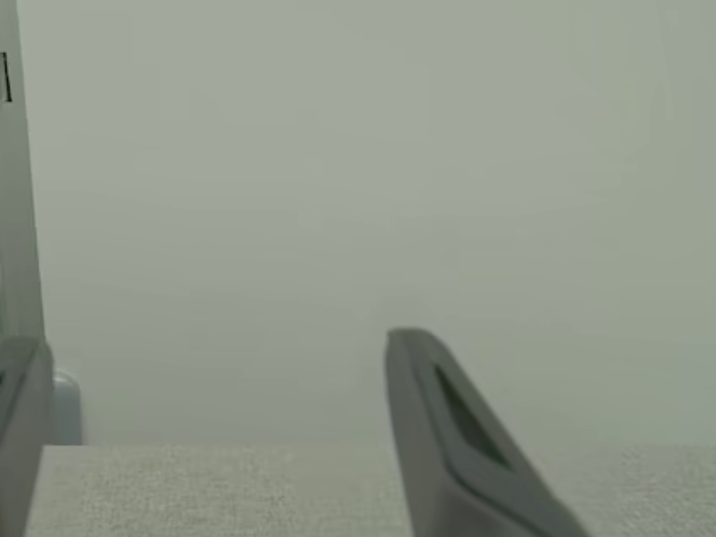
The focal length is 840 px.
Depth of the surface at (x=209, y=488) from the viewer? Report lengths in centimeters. about 36.7 cm
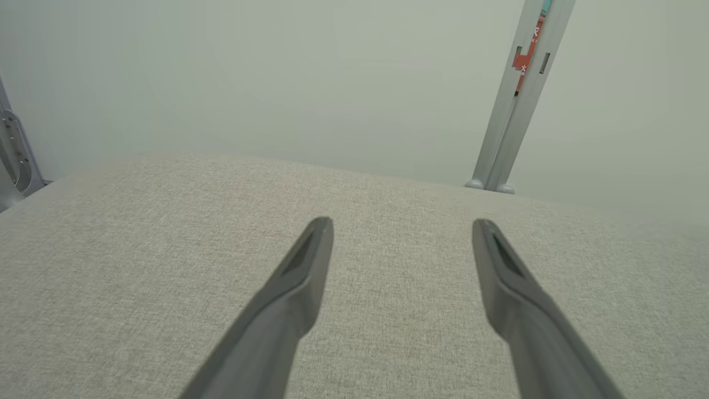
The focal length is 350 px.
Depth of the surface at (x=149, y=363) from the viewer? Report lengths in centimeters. about 19.5 cm
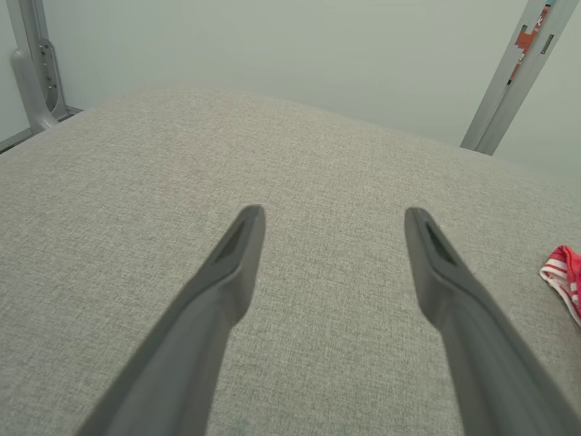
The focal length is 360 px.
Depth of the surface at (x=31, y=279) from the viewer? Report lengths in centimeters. about 20.8 cm
